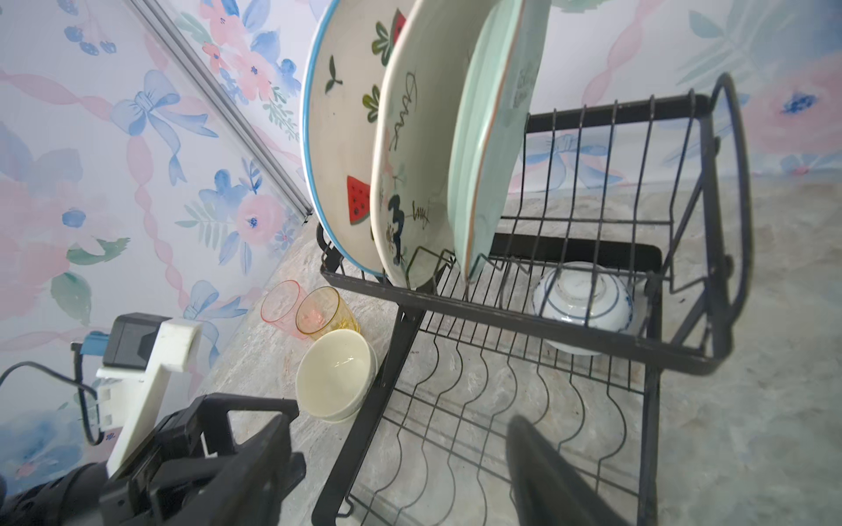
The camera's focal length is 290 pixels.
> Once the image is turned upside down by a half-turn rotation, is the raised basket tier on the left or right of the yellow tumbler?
left
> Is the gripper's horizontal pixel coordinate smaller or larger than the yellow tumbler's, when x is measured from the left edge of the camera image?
larger
